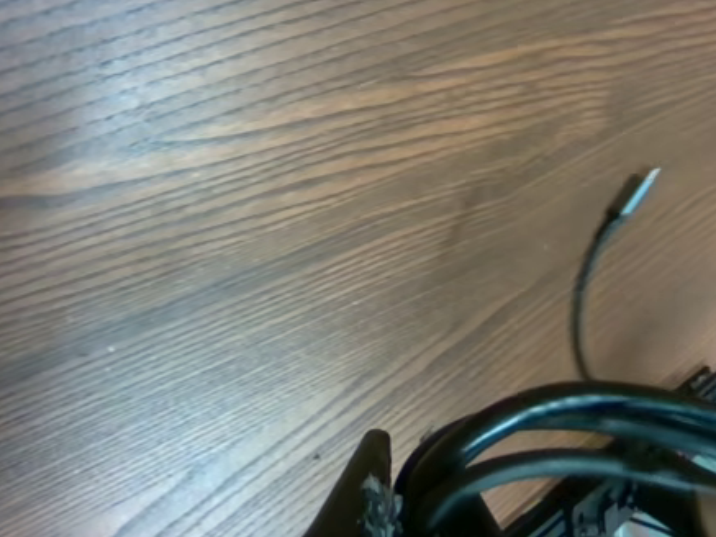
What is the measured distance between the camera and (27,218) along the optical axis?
23.7cm

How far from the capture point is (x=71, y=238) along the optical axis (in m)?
0.24

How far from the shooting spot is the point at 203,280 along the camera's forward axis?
0.28m

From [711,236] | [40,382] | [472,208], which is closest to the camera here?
[40,382]

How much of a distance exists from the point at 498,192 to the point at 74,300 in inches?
9.93

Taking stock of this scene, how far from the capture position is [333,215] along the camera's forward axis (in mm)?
301

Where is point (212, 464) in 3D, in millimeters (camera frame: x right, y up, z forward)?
(-79, -107, 300)

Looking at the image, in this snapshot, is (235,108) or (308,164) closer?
(235,108)

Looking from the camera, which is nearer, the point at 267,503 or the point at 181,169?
the point at 181,169

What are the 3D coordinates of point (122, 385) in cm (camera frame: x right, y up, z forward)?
(-11.3, -5.7, 26.9)

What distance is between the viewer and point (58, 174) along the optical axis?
23.8cm

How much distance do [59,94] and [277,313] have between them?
14.1 centimetres

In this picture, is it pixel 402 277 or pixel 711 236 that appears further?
pixel 711 236

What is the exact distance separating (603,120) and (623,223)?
0.09 meters

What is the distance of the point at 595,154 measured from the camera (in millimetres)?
389

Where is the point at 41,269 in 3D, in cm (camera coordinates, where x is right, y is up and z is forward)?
(-13.5, 0.0, 24.3)

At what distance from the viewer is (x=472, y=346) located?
0.37 m

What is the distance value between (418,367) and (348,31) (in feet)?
0.68

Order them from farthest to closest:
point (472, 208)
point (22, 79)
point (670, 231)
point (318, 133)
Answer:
point (670, 231) → point (472, 208) → point (318, 133) → point (22, 79)

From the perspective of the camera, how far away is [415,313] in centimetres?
34.2

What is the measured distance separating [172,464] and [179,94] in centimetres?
18.7

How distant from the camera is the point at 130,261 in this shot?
0.848 ft

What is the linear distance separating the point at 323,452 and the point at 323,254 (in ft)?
0.41
